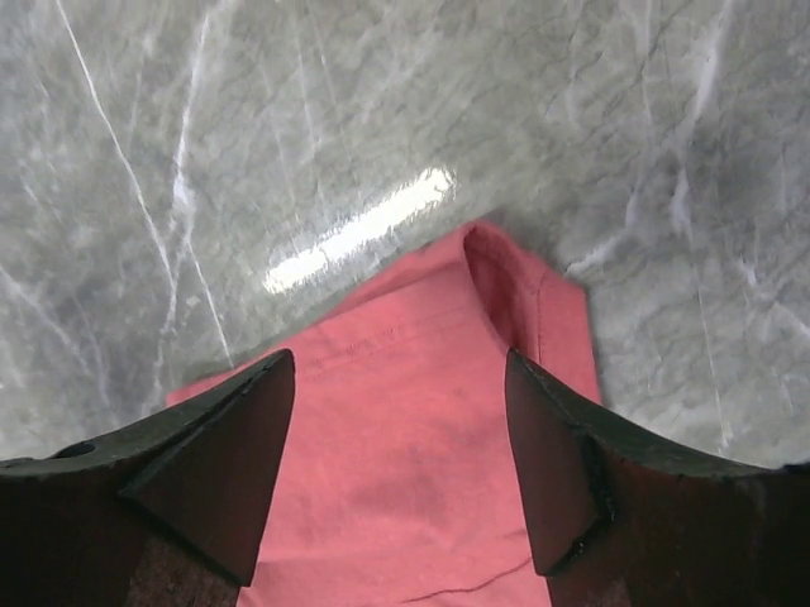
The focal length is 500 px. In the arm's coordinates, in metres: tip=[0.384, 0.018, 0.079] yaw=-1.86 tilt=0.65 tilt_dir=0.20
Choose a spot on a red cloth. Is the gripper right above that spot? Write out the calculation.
Red cloth: pixel (395, 511)
Going straight down, the gripper lands at: (437, 320)
Gap right in the picture: about -0.015 m
Gap up in the picture: about -0.086 m
Picture right, in the arm's axes = (cos(yaw), sin(yaw)) = (cos(-1.86), sin(-1.86)) = (-0.285, -0.958)
Picture up, in the arm's axes = (-sin(yaw), cos(yaw)) = (0.958, -0.285)
Move = gap right * picture right + gap up * picture up = -0.015 * (-0.285, -0.958) + (-0.086) * (0.958, -0.285) = (-0.078, 0.039) m
New position = tip + move = (0.384, 0.018) + (-0.078, 0.039) = (0.306, 0.057) m
Distance to move = sqrt((-0.078)^2 + 0.039^2) = 0.087 m
Lined up (within 0.02 m)? 0.087 >= 0.02, so no
